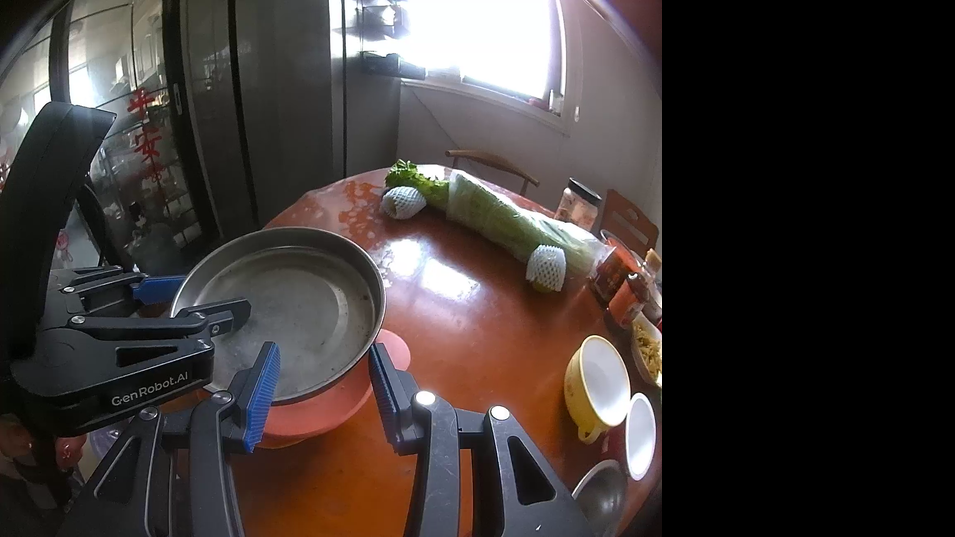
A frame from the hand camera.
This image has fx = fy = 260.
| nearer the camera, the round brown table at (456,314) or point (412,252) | round brown table at (456,314) |
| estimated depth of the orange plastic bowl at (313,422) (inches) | 5.3 |
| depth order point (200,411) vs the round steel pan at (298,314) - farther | round steel pan at (298,314) |
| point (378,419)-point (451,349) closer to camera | point (378,419) |
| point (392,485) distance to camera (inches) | 5.6 |
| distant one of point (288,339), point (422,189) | point (422,189) |
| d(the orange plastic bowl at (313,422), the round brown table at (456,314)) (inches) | 7.8 |
